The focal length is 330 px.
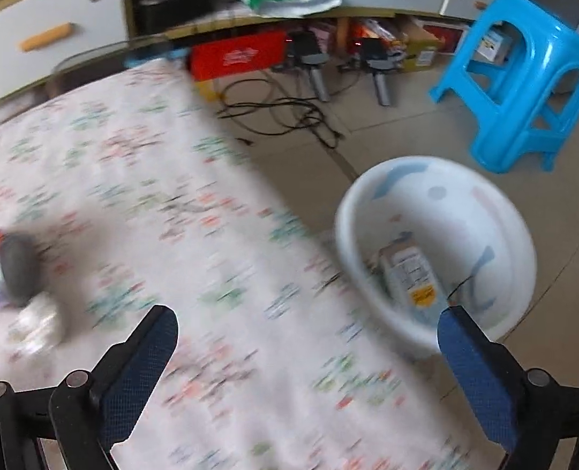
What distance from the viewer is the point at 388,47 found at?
2.822 feet

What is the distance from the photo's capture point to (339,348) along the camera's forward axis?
0.187 m

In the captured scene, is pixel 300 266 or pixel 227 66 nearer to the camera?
pixel 300 266

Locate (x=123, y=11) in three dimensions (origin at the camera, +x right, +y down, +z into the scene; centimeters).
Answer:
(-36.4, -46.4, 51.1)

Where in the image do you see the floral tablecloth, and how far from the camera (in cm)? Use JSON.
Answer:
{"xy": [133, 176], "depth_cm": 24.1}

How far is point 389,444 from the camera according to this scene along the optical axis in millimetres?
155

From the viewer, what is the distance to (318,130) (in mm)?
761

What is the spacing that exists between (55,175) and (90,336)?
0.505ft

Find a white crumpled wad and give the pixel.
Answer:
(35, 324)

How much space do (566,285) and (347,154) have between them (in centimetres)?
65.2

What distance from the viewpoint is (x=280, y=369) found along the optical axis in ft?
0.585

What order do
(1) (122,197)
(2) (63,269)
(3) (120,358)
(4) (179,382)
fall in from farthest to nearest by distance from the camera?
(1) (122,197) > (2) (63,269) > (4) (179,382) > (3) (120,358)

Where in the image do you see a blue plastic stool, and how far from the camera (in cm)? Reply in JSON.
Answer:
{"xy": [523, 81], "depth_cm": 60.4}

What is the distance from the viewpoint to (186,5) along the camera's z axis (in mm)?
589

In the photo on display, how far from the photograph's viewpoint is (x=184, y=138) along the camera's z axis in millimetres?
268

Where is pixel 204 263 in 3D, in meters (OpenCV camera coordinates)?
(-0.055, 0.019, 0.210)

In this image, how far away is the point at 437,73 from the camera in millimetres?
1029

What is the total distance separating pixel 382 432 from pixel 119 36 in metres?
0.797

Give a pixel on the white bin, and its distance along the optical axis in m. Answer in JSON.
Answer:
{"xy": [508, 231], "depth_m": 0.271}

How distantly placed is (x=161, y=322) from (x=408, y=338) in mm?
159
